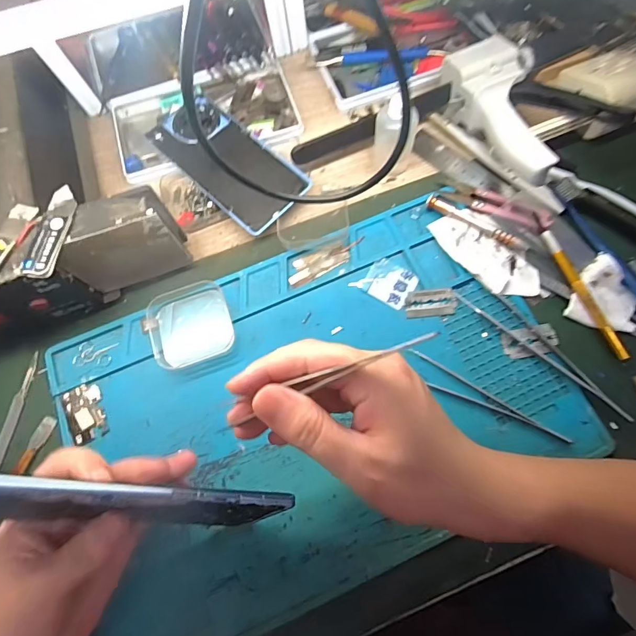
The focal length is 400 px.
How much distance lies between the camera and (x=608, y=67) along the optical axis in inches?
13.25

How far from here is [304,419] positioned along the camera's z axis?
0.633 feet

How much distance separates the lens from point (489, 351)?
0.32 meters

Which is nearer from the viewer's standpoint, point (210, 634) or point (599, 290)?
point (210, 634)

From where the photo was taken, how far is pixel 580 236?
0.33 metres

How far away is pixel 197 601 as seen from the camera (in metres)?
0.29

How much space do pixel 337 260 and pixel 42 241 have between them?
0.21 metres

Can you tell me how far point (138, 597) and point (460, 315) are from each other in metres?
0.31

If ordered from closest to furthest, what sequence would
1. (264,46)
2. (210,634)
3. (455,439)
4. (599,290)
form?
1. (455,439)
2. (210,634)
3. (599,290)
4. (264,46)

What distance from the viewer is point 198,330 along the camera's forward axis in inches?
13.40

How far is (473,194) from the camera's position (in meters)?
0.35

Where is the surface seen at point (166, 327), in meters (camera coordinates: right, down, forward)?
(-0.125, 0.005, 0.342)

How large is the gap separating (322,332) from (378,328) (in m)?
0.05

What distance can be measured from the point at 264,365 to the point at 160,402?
16.2 centimetres

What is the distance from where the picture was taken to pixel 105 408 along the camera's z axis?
1.092ft

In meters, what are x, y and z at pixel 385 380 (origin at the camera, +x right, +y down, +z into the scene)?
(0.032, 0.028, 0.193)

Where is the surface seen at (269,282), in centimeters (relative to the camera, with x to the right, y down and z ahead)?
(-4.1, -3.3, 34.8)

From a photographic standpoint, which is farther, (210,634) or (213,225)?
(213,225)

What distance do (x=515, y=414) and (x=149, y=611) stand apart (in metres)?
0.29

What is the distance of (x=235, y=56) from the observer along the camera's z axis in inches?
15.62

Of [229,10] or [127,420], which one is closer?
[127,420]

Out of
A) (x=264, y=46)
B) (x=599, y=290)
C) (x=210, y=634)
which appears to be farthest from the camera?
(x=264, y=46)

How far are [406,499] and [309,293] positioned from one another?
189mm
